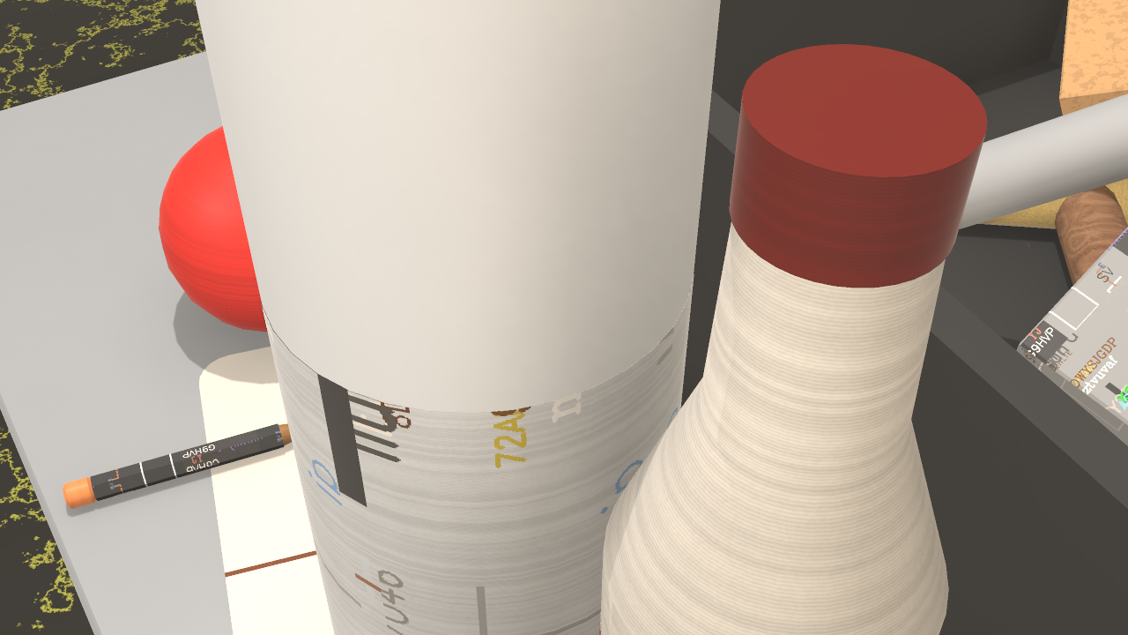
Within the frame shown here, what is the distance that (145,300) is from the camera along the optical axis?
471 mm

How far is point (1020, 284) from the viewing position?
0.47 m

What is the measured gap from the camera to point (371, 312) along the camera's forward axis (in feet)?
0.67

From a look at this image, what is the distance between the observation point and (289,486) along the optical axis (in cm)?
40.4

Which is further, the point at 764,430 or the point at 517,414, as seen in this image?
the point at 517,414

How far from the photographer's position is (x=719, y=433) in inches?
7.15

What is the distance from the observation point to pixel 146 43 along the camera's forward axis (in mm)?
2113

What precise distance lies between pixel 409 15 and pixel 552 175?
34 millimetres

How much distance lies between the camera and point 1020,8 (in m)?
0.56

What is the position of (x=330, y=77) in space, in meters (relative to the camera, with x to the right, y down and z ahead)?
(-0.033, -0.034, 0.174)

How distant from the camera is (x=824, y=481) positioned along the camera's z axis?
176 millimetres

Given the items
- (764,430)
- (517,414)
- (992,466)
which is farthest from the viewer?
(992,466)

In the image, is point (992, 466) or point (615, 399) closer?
point (615, 399)

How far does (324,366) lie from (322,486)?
0.135 ft

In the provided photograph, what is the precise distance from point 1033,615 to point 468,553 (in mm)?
136

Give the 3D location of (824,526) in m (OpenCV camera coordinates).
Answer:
(0.038, 0.031, 0.180)

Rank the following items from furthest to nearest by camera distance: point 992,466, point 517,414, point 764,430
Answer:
point 992,466 > point 517,414 > point 764,430

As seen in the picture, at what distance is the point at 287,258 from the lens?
20.8cm

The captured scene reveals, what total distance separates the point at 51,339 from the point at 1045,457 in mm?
352

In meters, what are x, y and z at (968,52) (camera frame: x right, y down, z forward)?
(0.188, -0.123, 0.566)

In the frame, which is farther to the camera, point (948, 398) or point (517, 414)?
point (948, 398)

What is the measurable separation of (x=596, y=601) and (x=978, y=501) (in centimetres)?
9.5

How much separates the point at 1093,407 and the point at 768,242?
8.86 inches
